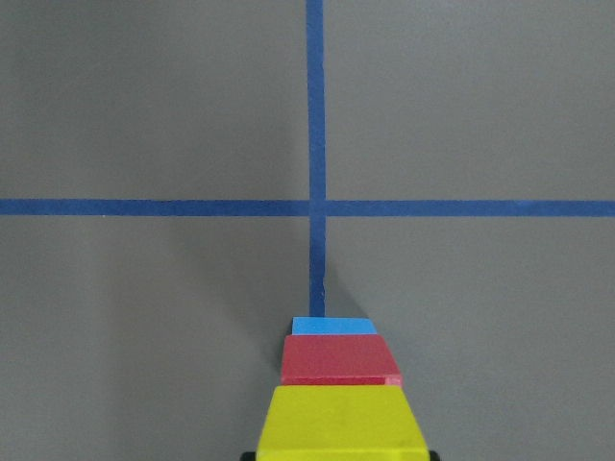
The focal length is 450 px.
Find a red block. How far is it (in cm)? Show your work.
Pixel: (339, 359)
Opposite edges: (283, 358), (395, 360)
Apparent span = √((395 - 283)² + (360 - 358)²) = 112 px
Real span ≈ 5.2 cm
Depth = focal length · real span / apparent span = 450 · 5.2 / 112 = 20.9 cm
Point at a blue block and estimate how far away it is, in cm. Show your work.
Pixel: (333, 326)
Opposite edges: (292, 326), (373, 326)
Apparent span = 373 - 292 = 81 px
Real span ≈ 4.9 cm
Depth = focal length · real span / apparent span = 450 · 4.9 / 81 = 27.2 cm
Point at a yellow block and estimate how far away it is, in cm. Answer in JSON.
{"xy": [341, 423], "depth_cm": 15.4}
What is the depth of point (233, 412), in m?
0.293
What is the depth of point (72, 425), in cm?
29.4
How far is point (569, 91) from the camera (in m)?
0.266
